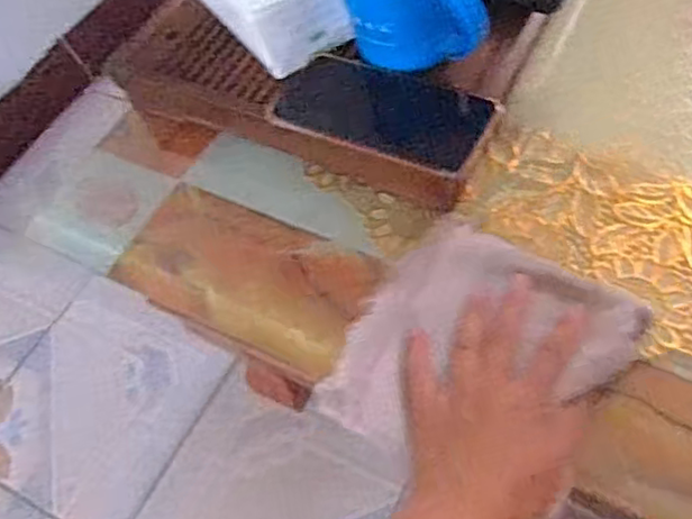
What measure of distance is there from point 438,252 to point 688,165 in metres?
0.211

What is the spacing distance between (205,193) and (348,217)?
5.15 inches

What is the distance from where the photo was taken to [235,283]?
0.573 meters

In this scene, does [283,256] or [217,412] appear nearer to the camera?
[283,256]

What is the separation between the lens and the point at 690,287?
472 millimetres

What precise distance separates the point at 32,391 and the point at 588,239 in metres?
0.880

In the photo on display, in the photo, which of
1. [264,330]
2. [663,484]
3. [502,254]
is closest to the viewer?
[663,484]

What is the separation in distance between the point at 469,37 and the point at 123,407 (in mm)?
758

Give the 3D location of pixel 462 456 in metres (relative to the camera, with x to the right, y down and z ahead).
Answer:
(0.068, 0.110, 0.411)

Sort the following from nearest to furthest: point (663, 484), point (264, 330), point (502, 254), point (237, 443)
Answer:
point (663, 484) → point (502, 254) → point (264, 330) → point (237, 443)

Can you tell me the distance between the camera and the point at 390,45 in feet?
1.711

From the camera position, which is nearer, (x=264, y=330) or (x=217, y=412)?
(x=264, y=330)

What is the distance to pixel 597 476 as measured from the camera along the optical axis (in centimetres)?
43.9

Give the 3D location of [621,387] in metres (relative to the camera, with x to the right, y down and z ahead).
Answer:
(0.178, 0.082, 0.447)

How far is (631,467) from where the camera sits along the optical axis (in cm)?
43.8

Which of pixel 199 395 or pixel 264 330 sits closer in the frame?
pixel 264 330

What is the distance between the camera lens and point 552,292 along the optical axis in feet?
1.557

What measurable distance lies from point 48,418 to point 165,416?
17.4 cm

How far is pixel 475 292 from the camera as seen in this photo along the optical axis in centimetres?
48.4

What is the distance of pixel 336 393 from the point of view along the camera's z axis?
0.495 m

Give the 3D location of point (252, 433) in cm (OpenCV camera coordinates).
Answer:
(-11.4, 22.1, 98.9)

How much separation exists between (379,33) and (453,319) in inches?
8.54

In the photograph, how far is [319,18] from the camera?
55.3cm
